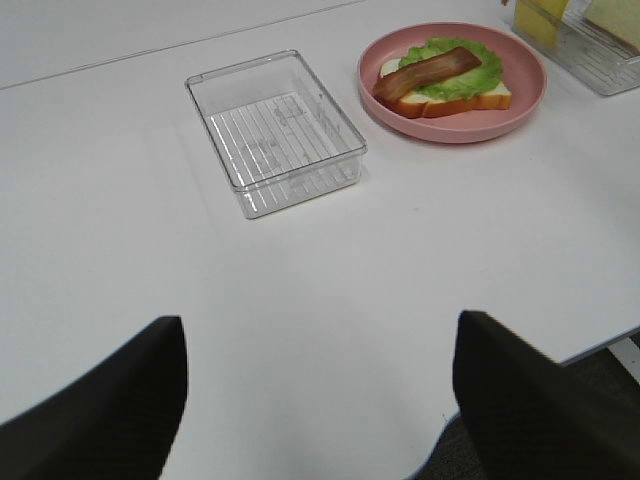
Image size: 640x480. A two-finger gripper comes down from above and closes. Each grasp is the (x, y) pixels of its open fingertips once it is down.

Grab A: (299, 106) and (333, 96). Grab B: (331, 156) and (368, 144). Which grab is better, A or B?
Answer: A

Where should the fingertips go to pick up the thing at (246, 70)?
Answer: [[310, 127], [350, 111]]

